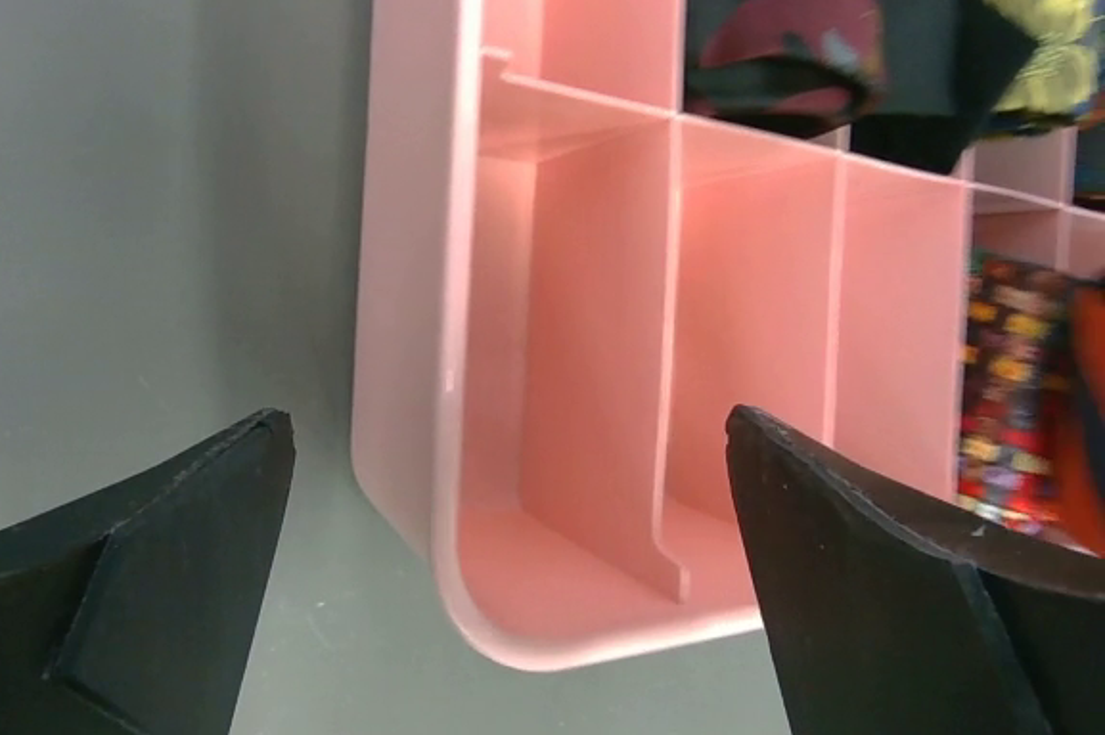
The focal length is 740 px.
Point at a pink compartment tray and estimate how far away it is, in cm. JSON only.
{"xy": [600, 267], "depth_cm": 20.4}
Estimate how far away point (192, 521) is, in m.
0.104
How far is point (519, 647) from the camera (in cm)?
14.0
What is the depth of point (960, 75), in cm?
22.5
